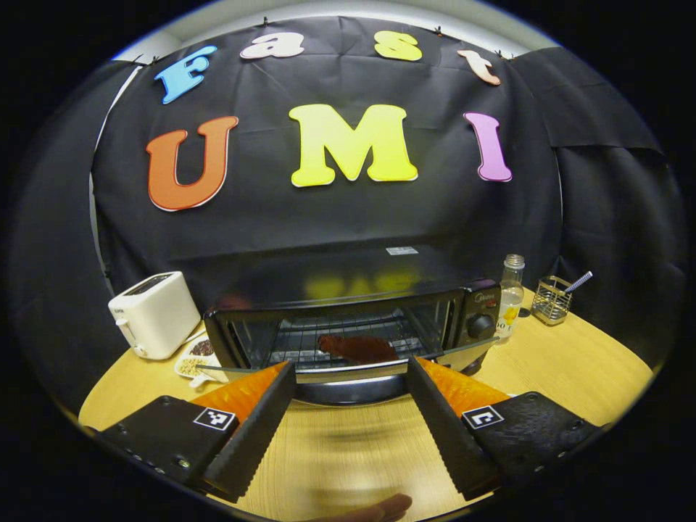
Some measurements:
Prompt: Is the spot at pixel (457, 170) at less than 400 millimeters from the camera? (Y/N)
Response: N

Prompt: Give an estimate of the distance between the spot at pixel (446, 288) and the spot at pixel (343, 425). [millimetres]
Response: 232

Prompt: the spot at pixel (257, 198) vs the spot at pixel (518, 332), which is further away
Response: spot at pixel (257, 198)

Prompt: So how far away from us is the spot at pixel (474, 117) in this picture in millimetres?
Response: 515

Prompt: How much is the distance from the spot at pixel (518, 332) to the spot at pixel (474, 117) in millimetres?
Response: 702

